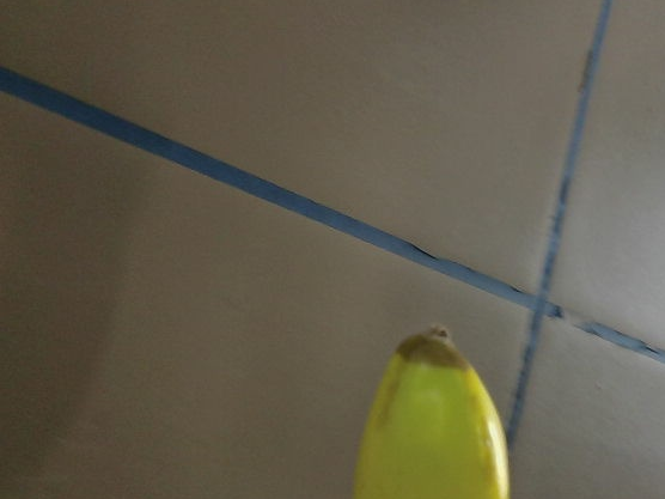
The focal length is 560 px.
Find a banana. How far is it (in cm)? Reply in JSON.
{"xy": [432, 482], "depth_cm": 12.2}
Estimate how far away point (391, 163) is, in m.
0.34
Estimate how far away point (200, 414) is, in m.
0.29
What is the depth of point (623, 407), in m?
0.45
